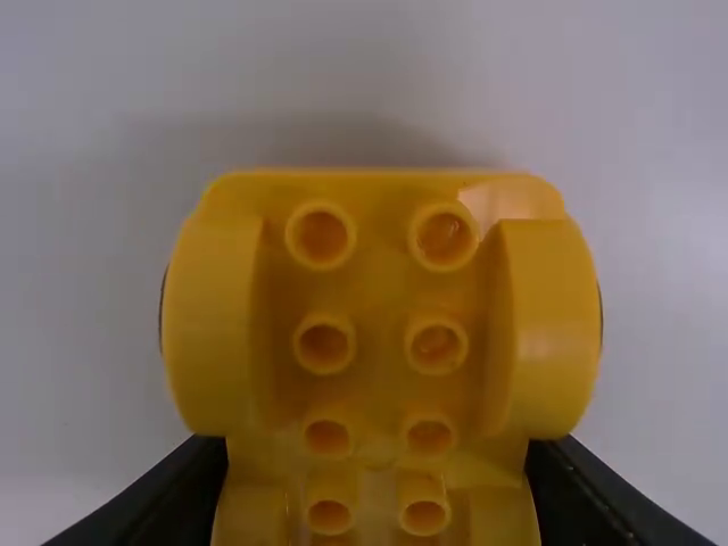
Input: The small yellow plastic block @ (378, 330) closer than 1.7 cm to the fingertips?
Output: No.
